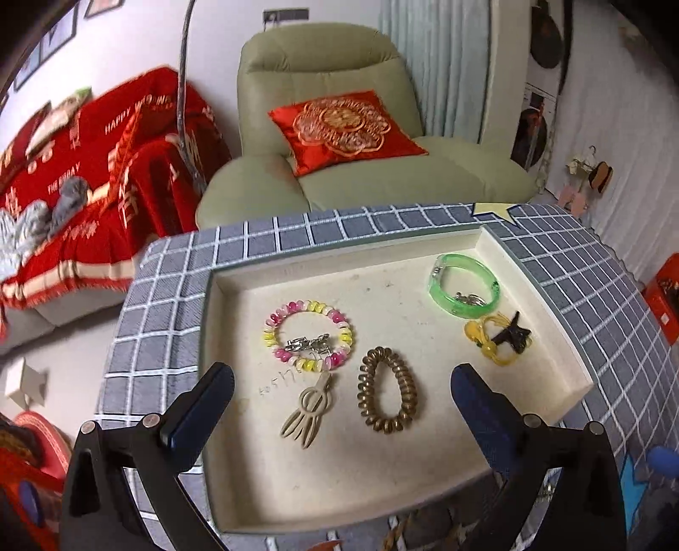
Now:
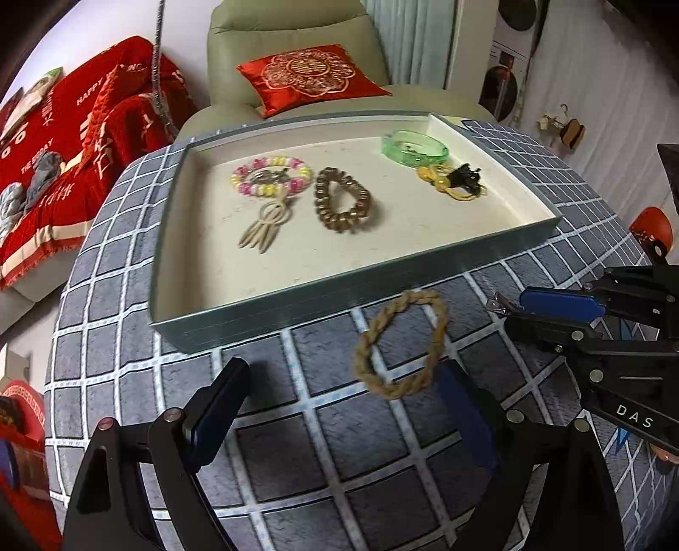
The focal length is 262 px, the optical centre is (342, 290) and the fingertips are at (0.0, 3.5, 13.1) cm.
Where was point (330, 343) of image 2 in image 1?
[365, 537]
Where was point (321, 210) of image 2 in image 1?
[367, 409]
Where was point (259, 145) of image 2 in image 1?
[294, 270]
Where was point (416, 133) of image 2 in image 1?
[464, 257]
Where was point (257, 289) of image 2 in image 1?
[302, 488]
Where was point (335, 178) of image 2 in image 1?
[381, 360]
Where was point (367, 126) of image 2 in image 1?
[411, 246]
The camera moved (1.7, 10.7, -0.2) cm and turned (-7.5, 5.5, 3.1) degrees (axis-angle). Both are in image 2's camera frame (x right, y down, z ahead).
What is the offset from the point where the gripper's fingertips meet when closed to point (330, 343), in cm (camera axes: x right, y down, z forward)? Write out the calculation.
Match in image 1: (365, 537)
Lens distortion: too large to triangulate
Depth by eye ≈ 13.0 cm
Right of the camera = (x - centre x) · depth / focal length = (330 - 342) · 13.0 / 262 = -0.6 cm
Down from the camera = (y - centre y) · depth / focal length = (343 - 290) · 13.0 / 262 = 2.6 cm
Offset = (right, down, depth) - fingertips = (-0.6, 2.6, 13.0) - (0.0, 3.5, 13.1) = (-0.6, -0.9, -0.1) cm
Is that point where the fingertips would close? yes
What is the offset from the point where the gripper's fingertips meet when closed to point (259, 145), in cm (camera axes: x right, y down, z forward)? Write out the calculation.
Match in image 1: (294, 270)
Lens distortion: too large to triangulate
Depth by eye ≈ 23.3 cm
Right of the camera ≈ -8.6 cm
Down from the camera ≈ -15.0 cm
Offset = (right, down, depth) - fingertips = (-8.6, -15.0, 23.3) - (0.0, 3.5, 13.1) = (-8.6, -18.5, 10.2) cm
Is that point where the fingertips would close? no
